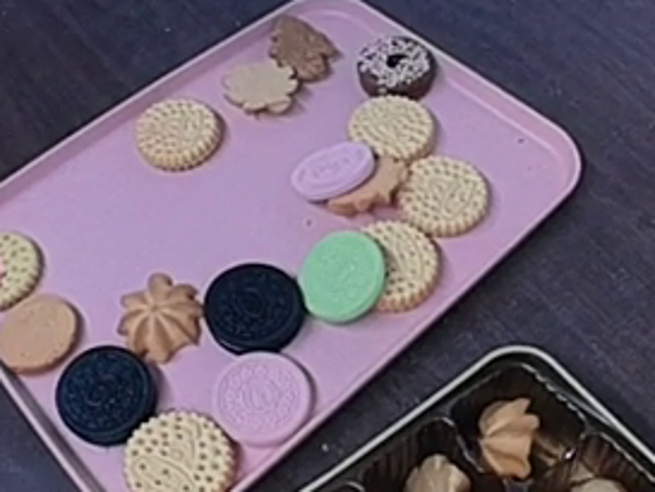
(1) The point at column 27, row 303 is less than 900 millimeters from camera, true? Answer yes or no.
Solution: Yes.
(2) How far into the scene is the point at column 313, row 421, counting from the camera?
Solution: ~345 millimeters.
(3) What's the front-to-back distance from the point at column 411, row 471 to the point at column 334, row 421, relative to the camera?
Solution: ~58 millimeters.
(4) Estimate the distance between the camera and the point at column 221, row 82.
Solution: ~464 millimeters.
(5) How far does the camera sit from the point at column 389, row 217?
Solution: ~413 millimeters.
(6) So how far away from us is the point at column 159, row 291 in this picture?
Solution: ~389 millimeters.
